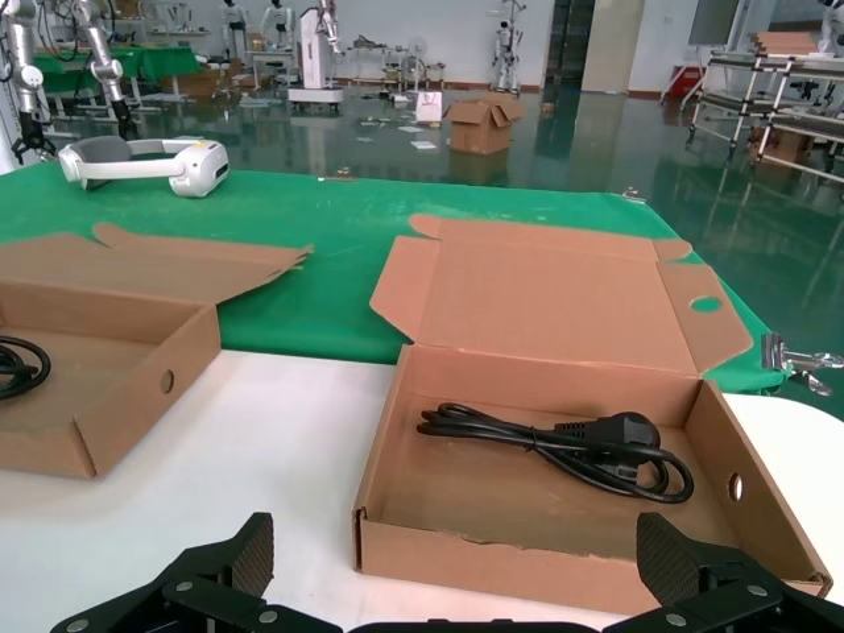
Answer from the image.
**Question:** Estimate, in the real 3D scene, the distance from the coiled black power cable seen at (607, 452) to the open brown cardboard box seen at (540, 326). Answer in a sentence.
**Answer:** As the crow flies, the coiled black power cable seen at (607, 452) to the open brown cardboard box seen at (540, 326) is 13.0 cm.

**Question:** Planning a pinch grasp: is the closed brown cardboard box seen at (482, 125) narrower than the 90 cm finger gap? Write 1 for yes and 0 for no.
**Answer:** 1

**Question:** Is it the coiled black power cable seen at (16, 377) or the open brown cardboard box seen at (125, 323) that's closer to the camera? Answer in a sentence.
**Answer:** Between the coiled black power cable seen at (16, 377) and the open brown cardboard box seen at (125, 323), the lens is nearest to the coiled black power cable.

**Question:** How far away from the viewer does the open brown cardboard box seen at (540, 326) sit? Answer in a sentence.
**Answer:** The estimated depth of the open brown cardboard box seen at (540, 326) from the camera is 44.4 cm.

